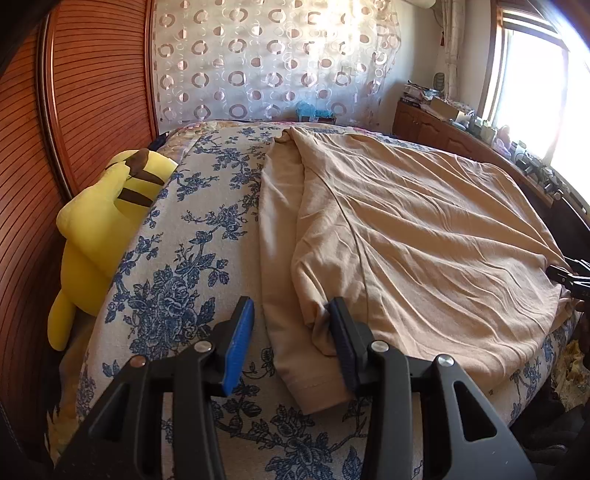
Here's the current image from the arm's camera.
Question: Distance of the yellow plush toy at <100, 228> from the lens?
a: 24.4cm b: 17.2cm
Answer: a

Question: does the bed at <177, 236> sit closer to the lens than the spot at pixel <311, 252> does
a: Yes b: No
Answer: b

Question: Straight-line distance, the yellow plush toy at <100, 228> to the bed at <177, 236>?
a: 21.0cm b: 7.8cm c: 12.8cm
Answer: a

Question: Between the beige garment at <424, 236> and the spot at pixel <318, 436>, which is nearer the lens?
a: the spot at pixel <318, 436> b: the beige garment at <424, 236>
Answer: a

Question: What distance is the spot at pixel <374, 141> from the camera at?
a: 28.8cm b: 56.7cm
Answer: a

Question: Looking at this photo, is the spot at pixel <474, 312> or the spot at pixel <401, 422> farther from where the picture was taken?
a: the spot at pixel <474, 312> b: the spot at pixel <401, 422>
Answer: a

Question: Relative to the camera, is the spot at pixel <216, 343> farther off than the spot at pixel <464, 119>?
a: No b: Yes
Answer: a

